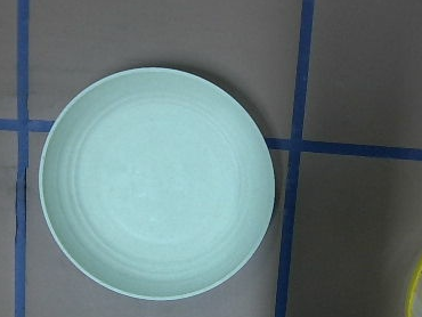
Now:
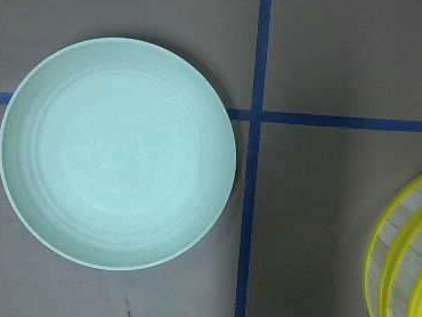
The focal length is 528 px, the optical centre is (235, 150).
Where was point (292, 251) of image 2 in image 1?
[332, 283]
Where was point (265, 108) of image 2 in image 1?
[304, 138]
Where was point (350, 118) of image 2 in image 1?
[394, 147]
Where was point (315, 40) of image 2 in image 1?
[357, 68]
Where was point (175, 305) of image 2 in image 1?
out of view
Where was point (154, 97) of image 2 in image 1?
[192, 126]
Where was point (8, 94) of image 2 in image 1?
[49, 121]
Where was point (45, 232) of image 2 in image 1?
[83, 259]
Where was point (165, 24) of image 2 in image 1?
[204, 52]
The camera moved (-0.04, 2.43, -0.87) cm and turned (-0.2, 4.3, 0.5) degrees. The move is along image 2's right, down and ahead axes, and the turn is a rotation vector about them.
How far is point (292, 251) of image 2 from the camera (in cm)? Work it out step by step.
Match in image 1: (332, 283)
Lens distortion: small
Without the rotation = (332, 283) rotated by (0.2, -4.3, -0.5) degrees = (293, 279)
Parallax in y = 279 − 251 = 28 px
Pixels from centre = 279 − 150 = 129 px
Depth = (focal length × move down − pixels from centre × move ahead) ÷ parallax = (528 × 2.43 − 129 × (-0.87)) ÷ 28 = (1283.04 − (-112.23)) ÷ 28 = 1395.27 ÷ 28 = 49.8 cm
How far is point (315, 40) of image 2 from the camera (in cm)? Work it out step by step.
Match in image 1: (357, 68)
Lens distortion: small
Without the rotation = (357, 68) rotated by (0.2, -4.3, -0.5) degrees = (315, 66)
Parallax in y = 66 − 40 = 26 px
Pixels from centre = 66 − 150 = -84 px
Depth = (focal length × move down − pixels from centre × move ahead) ÷ parallax = (528 × 2.43 − (-84) × (-0.87)) ÷ 26 = (1283.04 − 73.08) ÷ 26 = 1209.96 ÷ 26 = 46.5 cm
